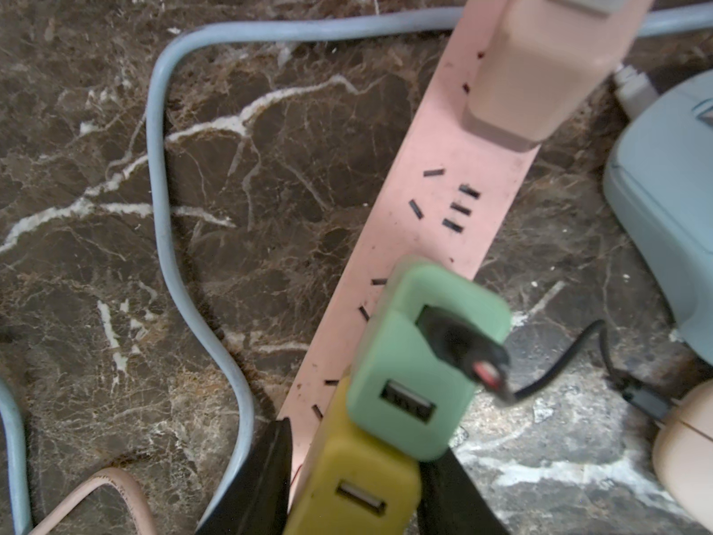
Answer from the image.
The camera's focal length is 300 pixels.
the green adapter at (416, 351) range from camera - 6.6 centimeters
Euclidean the surface at (224, 348)–the black plug at (457, 343) - 13.2 centimeters
point-to-point distance the yellow adapter at (354, 491)–the green adapter at (416, 351) - 3.4 centimeters
